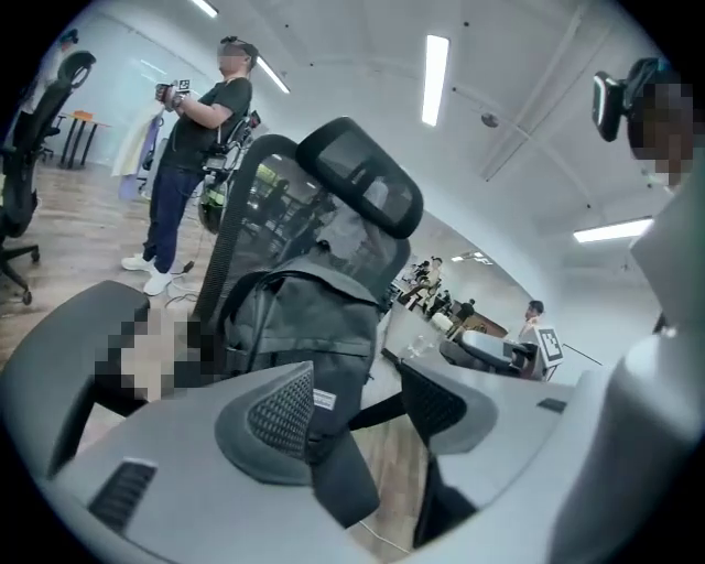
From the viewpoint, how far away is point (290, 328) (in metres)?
0.237

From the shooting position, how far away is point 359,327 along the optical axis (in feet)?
0.981

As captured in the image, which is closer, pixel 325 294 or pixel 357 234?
pixel 325 294

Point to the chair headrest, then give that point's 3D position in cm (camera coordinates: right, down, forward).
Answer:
(364, 182), at (2.4, -25.2, 38.4)

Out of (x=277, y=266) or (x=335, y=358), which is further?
(x=277, y=266)

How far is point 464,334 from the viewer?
182 millimetres

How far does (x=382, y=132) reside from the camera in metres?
2.549

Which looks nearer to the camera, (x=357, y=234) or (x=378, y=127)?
(x=357, y=234)

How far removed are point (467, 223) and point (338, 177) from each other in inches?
126.01

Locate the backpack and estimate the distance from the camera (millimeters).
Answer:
[313, 321], 259 millimeters

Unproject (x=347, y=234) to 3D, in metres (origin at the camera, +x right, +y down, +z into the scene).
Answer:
(-0.019, -0.128, 0.435)

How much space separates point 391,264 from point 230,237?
444mm

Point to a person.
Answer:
(192,165)

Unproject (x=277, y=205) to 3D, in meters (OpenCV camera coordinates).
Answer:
(-0.168, -0.166, 0.324)

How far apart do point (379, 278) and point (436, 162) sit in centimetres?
325.1

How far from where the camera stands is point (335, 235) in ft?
1.377

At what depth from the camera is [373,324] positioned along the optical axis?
1.022ft

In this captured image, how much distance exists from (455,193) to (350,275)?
3204mm

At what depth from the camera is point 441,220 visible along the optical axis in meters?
2.739

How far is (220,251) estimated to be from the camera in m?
0.292
